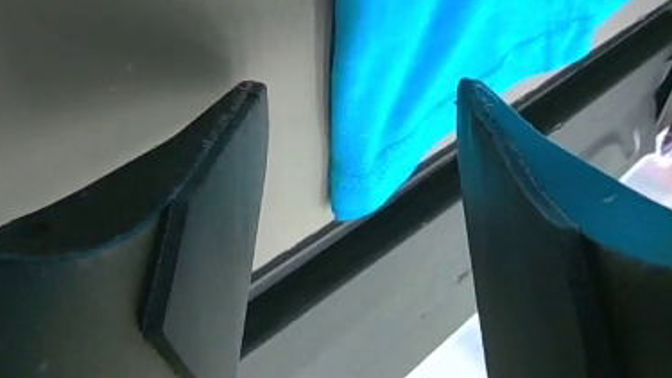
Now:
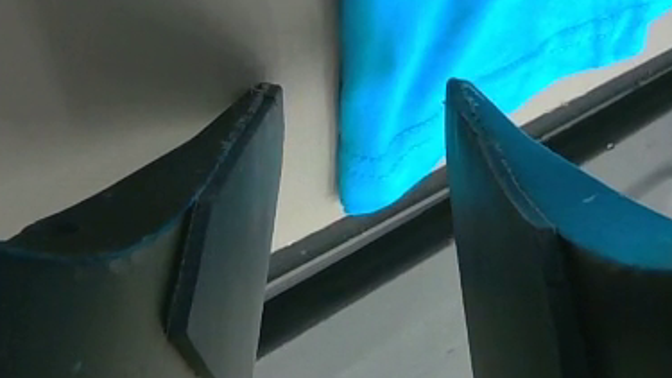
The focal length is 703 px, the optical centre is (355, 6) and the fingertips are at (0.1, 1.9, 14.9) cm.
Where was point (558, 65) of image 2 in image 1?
[514, 72]
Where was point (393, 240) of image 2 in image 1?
[375, 226]
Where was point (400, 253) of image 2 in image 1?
[383, 236]
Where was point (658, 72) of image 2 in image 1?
[600, 51]
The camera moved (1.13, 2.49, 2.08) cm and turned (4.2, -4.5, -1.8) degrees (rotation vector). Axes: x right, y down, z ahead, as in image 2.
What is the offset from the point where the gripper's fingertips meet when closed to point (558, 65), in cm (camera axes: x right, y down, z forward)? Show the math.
Same point in image 1: (514, 72)
Lens distortion: small
With the camera's turn undone = (514, 72) rotated by (-4.2, 4.5, 1.8) degrees = (572, 132)
Shift in y = 132 - 65 = 67 px
Pixels from centre = 132 - 6 = 126 px
Depth = (focal length * move down - pixels from centre * move ahead) / shift = (703 * 2.49 - 126 * 2.08) / 67 = (1750.47 - 262.08) / 67 = 1488.39 / 67 = 22.2 cm
Right of the camera = (x - centre x) * depth / focal length = (558 - 355) * 22.2 / 703 = 6.4 cm
Down from the camera = (y - centre y) * depth / focal length = (65 - 6) * 22.2 / 703 = 1.9 cm
Offset = (right, down, depth) - fingertips = (6.4, 1.9, 22.2) - (0.1, 1.9, 14.9) = (6.3, 0.0, 7.3) cm
Would the fingertips close on that exact spot? no
